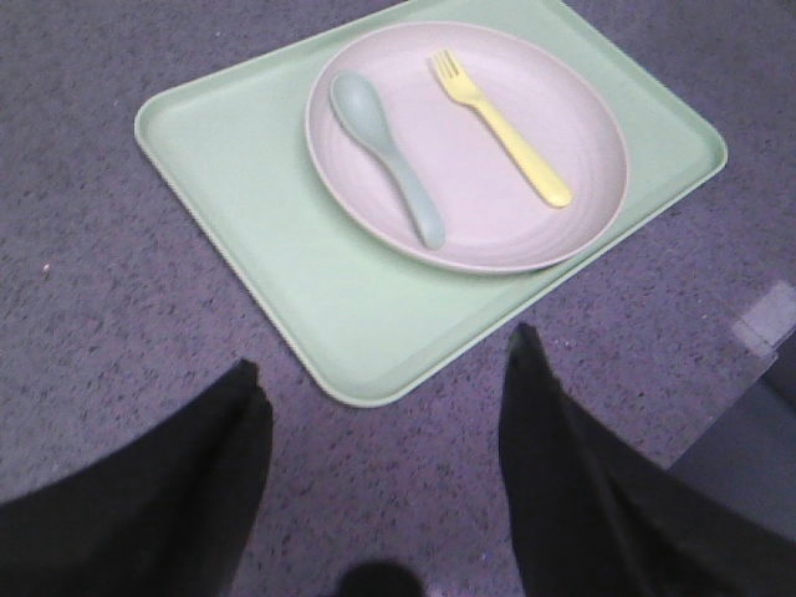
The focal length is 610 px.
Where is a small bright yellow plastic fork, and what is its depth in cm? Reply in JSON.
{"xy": [452, 74], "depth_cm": 47.9}
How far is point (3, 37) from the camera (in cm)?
44.4
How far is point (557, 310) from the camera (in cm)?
39.4
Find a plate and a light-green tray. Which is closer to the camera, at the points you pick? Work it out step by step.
Plate: pixel (504, 230), depth: about 41.4 cm
Light-green tray: pixel (374, 320), depth: about 36.9 cm
Depths: 36.9 < 41.4
Answer: light-green tray
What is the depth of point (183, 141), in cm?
41.6
